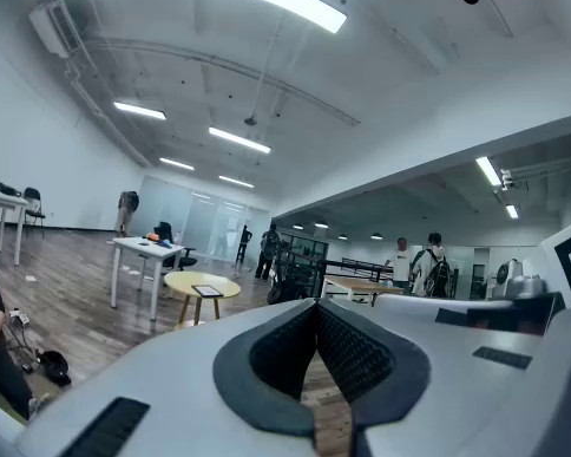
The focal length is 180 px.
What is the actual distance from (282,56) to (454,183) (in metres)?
4.907

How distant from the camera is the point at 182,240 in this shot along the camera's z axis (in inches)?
240.19

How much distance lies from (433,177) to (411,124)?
112.15 inches

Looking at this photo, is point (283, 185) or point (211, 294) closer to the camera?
point (211, 294)

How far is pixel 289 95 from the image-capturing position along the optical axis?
94.58 inches

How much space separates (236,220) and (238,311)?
429.2 centimetres

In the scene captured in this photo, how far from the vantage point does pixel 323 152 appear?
12.287 ft

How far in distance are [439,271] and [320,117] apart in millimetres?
3388

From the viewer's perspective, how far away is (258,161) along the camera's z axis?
5925 mm

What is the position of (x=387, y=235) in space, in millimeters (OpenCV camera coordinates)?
(3966, 337, 6285)

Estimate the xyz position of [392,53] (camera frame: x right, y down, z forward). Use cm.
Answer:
(118.5, -207.5, 129.7)

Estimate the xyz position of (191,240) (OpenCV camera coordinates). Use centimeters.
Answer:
(-333.9, 45.0, 618.3)

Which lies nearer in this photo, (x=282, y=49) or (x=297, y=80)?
(x=282, y=49)

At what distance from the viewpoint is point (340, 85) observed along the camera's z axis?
2064 millimetres

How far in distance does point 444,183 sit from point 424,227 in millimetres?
2659

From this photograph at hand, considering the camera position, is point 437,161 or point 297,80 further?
point 297,80

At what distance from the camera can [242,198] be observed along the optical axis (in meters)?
6.581

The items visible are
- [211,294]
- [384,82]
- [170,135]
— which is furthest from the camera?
[170,135]

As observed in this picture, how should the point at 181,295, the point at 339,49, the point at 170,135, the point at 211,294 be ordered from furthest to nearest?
the point at 170,135
the point at 181,295
the point at 339,49
the point at 211,294

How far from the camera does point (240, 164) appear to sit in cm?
636.9

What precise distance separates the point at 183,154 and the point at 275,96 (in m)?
4.830

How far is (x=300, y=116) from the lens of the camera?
3.161 m

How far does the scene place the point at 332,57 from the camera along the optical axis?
5.424ft
